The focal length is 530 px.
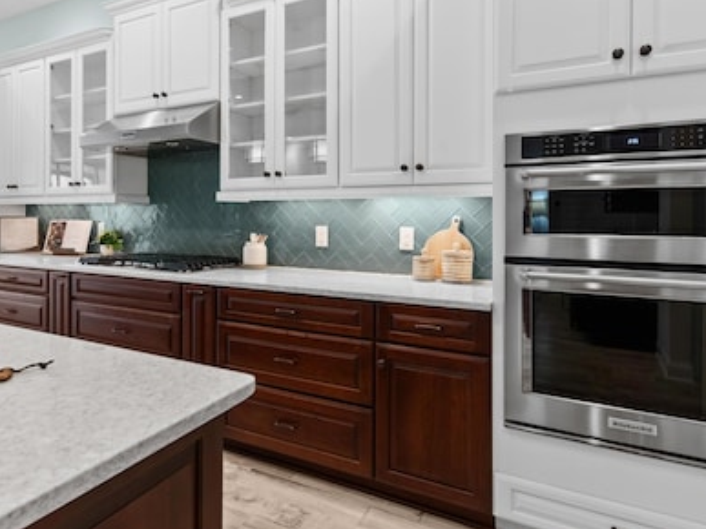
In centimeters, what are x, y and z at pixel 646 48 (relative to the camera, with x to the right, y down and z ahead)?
(97, -73, 184)

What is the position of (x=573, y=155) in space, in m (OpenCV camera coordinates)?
(0.77, -0.40, 1.96)

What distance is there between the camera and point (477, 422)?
7.15 ft

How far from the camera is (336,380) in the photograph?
95.1 inches

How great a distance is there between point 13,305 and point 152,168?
133cm

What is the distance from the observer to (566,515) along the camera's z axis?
81.9 inches

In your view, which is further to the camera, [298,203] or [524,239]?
[298,203]

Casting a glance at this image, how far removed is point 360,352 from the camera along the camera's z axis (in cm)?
235

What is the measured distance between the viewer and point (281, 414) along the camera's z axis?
2550 mm

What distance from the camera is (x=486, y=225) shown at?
8.83 ft

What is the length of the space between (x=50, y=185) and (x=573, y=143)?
11.6 feet

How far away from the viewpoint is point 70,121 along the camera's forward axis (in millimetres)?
3642

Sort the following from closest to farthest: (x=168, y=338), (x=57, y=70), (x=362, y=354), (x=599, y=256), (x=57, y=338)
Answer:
1. (x=57, y=338)
2. (x=599, y=256)
3. (x=362, y=354)
4. (x=168, y=338)
5. (x=57, y=70)

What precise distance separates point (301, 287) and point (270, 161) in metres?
0.81

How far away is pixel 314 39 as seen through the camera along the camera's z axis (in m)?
2.72

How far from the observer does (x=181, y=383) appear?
3.26ft

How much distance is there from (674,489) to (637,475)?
0.34ft

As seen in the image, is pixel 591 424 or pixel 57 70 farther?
pixel 57 70

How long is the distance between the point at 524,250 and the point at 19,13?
473cm

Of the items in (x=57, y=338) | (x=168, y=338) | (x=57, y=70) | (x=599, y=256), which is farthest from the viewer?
(x=57, y=70)

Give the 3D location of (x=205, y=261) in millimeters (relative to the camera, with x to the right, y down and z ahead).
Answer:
(-903, -23, 3100)

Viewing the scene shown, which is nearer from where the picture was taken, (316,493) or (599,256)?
(599,256)

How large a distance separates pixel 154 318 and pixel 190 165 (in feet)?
3.91
